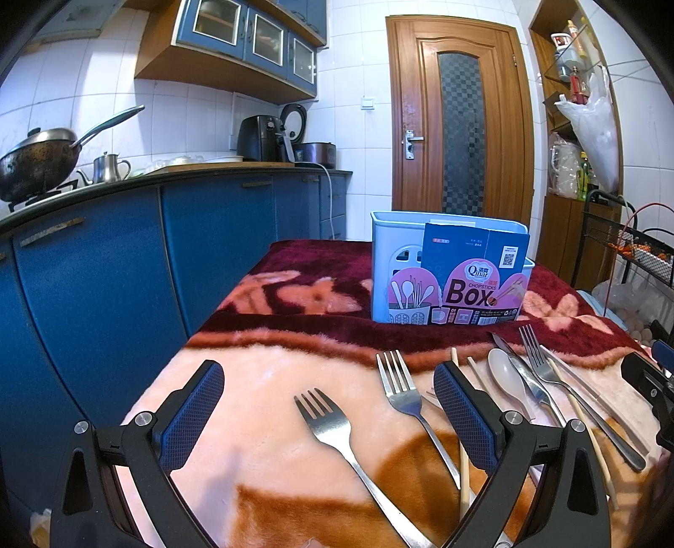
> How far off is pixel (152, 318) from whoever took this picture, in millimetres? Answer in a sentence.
Pixel (152, 318) sits 522 mm from the camera.
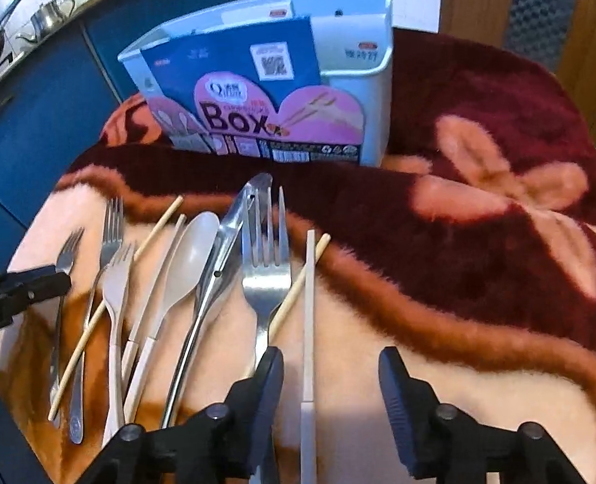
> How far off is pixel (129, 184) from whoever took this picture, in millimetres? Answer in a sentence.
Pixel (129, 184) sits 234 mm from the camera.
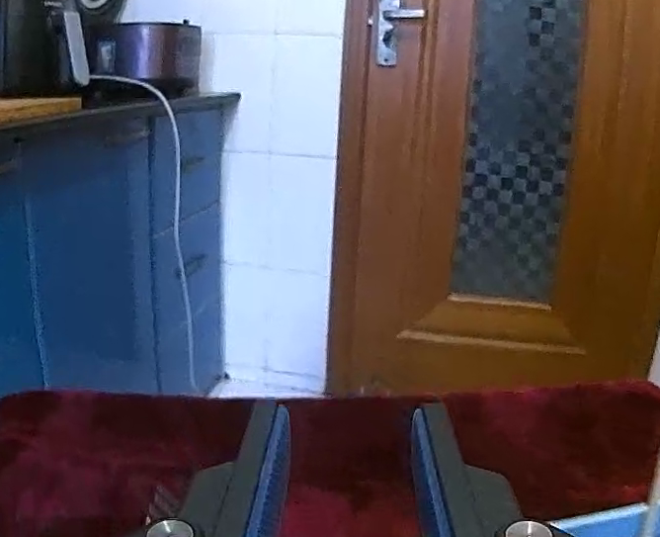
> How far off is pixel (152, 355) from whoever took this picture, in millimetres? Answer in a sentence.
Pixel (152, 355) sits 1224 mm from the camera.
